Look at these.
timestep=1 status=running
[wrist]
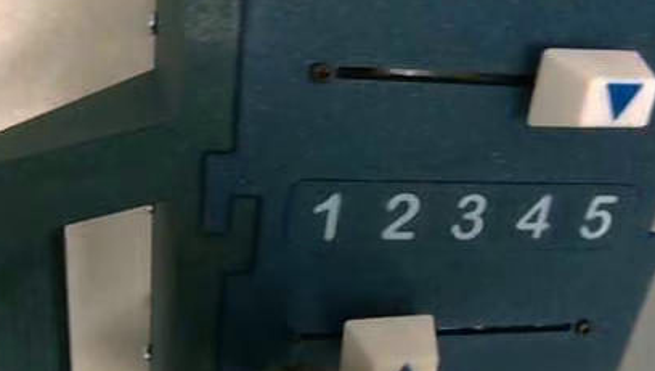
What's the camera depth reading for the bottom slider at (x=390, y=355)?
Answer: 5.5 inches
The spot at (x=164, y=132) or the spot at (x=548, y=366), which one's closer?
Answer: the spot at (x=164, y=132)
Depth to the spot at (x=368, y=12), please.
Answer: 4.9 inches
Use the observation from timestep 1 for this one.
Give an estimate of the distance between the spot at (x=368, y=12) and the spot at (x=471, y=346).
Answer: 3.1 inches
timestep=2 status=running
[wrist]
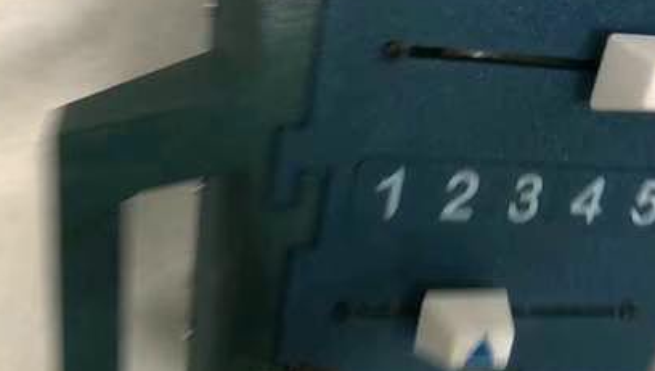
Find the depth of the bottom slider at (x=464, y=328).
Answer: 5.6 inches
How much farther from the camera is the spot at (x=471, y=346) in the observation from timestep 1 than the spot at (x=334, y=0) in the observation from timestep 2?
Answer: 1.3 inches
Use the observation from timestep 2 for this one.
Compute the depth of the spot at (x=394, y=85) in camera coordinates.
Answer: 5.3 inches
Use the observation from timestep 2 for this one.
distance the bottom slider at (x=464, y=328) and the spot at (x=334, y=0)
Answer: 2.7 inches
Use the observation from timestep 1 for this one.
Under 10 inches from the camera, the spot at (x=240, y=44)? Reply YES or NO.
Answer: YES
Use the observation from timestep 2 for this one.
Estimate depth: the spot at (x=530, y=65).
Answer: 5.5 inches
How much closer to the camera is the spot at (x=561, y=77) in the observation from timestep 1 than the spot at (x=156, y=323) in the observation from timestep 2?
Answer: 4.2 inches
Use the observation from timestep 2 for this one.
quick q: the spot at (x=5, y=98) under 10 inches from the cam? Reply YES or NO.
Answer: YES
